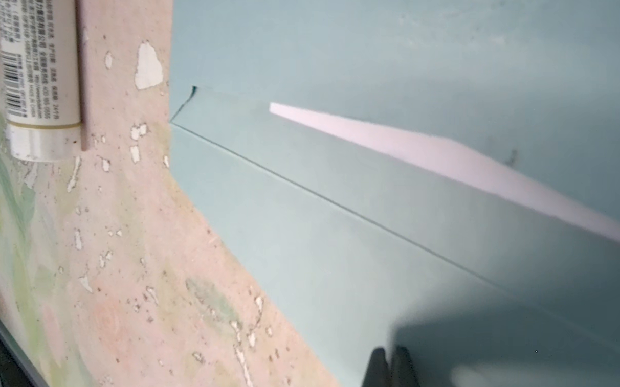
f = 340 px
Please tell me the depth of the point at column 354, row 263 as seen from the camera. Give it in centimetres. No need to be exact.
Maybe 10 centimetres.
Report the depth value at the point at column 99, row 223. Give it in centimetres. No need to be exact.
Somewhere near 21 centimetres.
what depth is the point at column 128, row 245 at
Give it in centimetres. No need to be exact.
That's 20 centimetres.
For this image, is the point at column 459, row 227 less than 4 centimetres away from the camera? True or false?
False.
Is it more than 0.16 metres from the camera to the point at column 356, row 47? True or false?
False.
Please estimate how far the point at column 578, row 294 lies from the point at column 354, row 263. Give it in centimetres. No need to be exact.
approx 6 centimetres
